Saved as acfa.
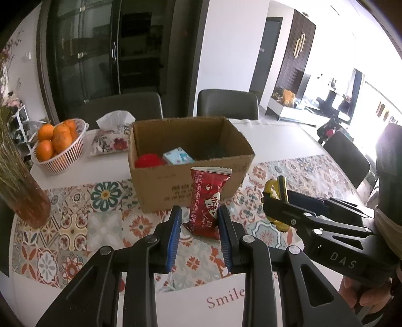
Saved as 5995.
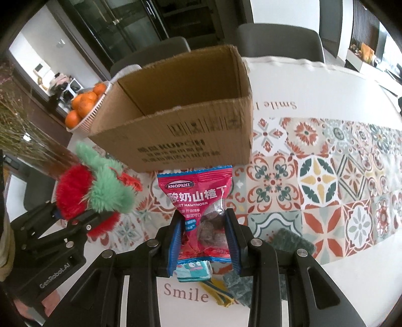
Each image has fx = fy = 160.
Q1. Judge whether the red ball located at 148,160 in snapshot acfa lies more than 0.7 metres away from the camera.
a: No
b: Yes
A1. a: No

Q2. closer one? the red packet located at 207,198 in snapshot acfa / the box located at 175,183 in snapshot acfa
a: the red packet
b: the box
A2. a: the red packet

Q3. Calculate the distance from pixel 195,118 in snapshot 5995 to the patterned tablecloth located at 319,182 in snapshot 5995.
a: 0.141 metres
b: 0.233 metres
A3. b: 0.233 metres

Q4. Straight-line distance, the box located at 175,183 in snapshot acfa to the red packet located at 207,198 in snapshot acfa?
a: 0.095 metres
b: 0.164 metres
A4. b: 0.164 metres

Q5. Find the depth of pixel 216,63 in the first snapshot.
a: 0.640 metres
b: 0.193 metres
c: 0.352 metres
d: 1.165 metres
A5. d: 1.165 metres

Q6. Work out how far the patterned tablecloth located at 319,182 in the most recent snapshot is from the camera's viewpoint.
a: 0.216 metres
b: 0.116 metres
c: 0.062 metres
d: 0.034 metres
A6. a: 0.216 metres

